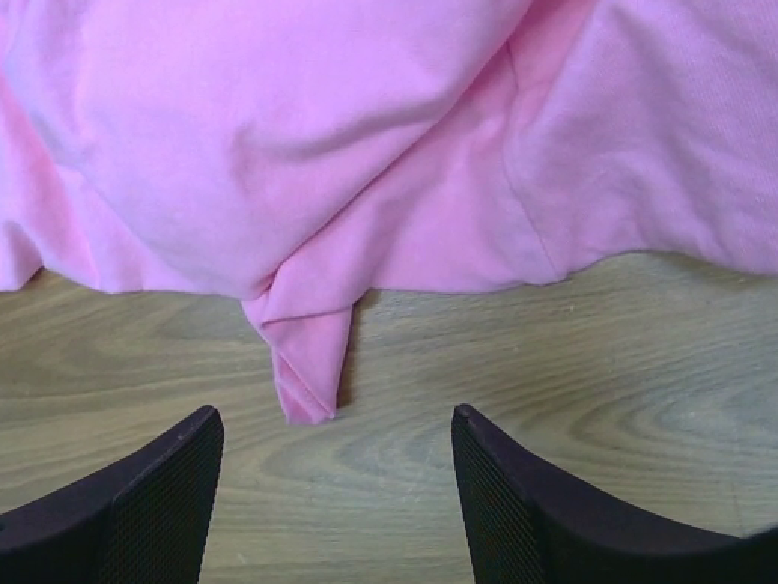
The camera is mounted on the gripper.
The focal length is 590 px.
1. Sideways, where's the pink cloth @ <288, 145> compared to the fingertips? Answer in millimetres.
To line the gripper up with the pink cloth @ <288, 145>, it needs to move 15 mm to the left.
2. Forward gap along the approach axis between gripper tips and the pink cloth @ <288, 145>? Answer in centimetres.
The pink cloth @ <288, 145> lies ahead of the gripper tips, along the gripper axis, by 8.6 cm.
